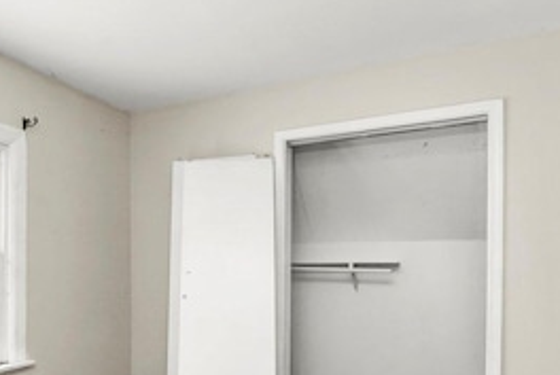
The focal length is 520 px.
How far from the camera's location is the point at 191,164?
356cm

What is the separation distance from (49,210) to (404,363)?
294 centimetres

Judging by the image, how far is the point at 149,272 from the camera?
3816 mm

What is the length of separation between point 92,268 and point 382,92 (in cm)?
218

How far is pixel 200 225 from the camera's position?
344 cm

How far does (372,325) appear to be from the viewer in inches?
171

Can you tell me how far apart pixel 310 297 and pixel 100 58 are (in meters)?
2.63

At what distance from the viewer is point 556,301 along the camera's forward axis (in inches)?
118

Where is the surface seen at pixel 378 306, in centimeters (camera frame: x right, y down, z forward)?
(73, 98, 436)

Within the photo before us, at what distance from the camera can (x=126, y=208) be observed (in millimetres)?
3873

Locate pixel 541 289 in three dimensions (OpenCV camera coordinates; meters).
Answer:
(1.28, 0.56, 3.02)

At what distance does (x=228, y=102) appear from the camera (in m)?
3.81

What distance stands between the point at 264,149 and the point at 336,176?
0.87 metres

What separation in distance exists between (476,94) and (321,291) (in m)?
1.96

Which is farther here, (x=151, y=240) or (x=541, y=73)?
(x=151, y=240)

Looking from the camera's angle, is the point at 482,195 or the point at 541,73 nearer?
the point at 541,73

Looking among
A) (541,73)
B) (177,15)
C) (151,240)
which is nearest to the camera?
(177,15)

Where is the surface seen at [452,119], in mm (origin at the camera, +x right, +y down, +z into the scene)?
(894, -338, 3331)

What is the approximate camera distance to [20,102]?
293 centimetres

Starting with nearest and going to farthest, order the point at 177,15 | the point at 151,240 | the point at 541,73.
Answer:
the point at 177,15
the point at 541,73
the point at 151,240

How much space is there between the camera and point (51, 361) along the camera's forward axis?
2.96 m

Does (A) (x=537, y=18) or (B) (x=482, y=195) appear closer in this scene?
(A) (x=537, y=18)

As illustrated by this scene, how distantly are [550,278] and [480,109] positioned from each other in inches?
37.9
